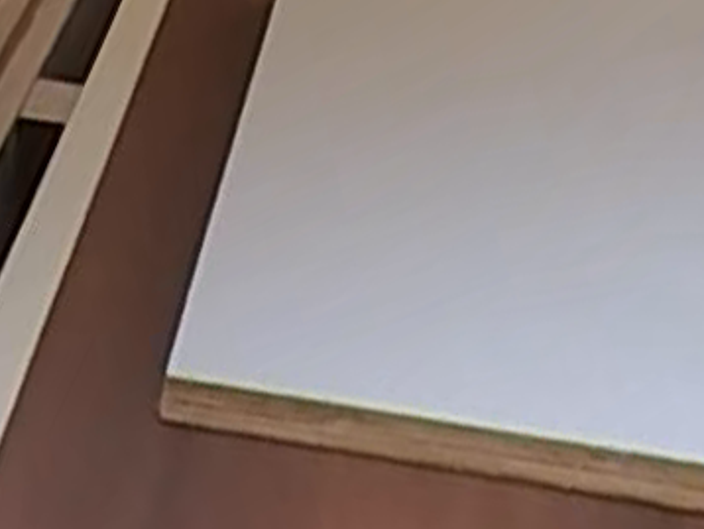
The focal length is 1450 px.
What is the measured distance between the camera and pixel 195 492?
609mm

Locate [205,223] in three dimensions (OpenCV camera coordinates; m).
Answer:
(-0.073, -0.021, 0.722)

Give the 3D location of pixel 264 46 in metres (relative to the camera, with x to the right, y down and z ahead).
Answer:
(-0.051, -0.126, 0.852)

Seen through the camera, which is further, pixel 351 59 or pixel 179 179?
pixel 351 59

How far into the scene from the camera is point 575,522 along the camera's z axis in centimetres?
62.0

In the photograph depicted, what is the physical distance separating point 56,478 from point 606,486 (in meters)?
0.237

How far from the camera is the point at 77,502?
23.47 inches

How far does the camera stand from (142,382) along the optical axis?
63.7cm

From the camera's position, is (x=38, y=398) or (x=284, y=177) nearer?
(x=38, y=398)

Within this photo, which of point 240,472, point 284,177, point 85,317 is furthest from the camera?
point 284,177

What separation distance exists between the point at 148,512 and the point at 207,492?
27mm

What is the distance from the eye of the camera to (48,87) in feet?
2.745

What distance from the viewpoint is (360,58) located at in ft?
2.796

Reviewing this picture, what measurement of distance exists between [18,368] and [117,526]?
0.103 m

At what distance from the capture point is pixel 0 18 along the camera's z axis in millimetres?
869

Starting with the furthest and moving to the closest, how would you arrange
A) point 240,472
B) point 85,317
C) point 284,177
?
point 284,177, point 85,317, point 240,472

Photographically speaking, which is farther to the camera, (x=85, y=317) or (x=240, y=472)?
(x=85, y=317)

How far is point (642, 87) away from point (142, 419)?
15.29 inches

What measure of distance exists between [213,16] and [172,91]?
80 millimetres

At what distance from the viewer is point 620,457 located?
639 millimetres

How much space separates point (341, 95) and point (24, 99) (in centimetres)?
18.0

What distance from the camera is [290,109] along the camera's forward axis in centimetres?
80.9

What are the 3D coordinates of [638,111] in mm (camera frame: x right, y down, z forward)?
(159, -85, 836)
